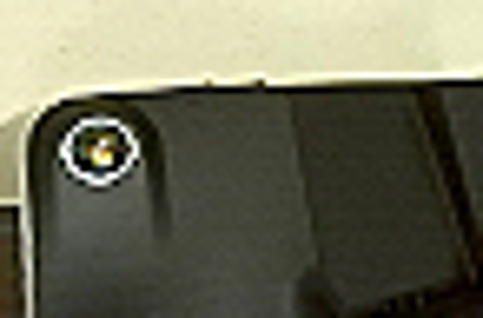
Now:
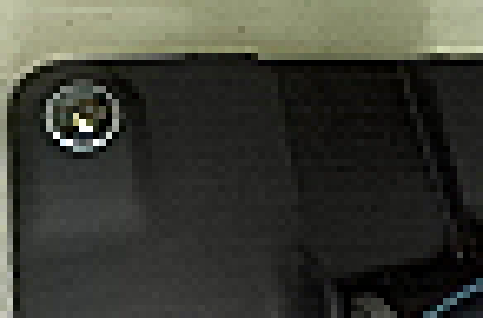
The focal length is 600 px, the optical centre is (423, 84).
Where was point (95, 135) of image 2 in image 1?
[111, 169]
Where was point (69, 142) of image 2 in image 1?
[87, 176]
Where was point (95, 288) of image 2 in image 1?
out of view
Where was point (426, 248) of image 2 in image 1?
[440, 272]
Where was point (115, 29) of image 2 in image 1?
[126, 57]
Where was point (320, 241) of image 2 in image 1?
[335, 268]
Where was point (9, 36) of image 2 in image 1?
[22, 67]
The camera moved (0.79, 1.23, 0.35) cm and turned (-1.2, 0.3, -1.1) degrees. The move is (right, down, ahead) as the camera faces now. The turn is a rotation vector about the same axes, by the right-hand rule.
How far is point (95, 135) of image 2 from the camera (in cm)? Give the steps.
In image 1: (111, 169)
Lens distortion: small
With the camera's turn undone = (111, 169) rotated by (1.2, -0.3, 1.1) degrees = (106, 150)
Shift in y = 150 - 135 = 15 px
Pixels from centre = 150 - 84 = 66 px
Depth = (focal length · move down - pixels from centre · move ahead) / shift = (600 · 1.23 - 66 · 0.35) / 15 = (738 - 23.1) / 15 = 714.9 / 15 = 47.7 cm
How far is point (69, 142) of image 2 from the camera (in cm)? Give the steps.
In image 1: (87, 176)
Lens distortion: small
With the camera's turn undone = (87, 176) rotated by (1.2, -0.3, 1.1) degrees = (82, 157)
Shift in y = 157 - 142 = 15 px
Pixels from centre = 157 - 84 = 73 px
Depth = (focal length · move down - pixels from centre · move ahead) / shift = (600 · 1.23 - 73 · 0.35) / 15 = (738 - 25.55) / 15 = 712.45 / 15 = 47.5 cm
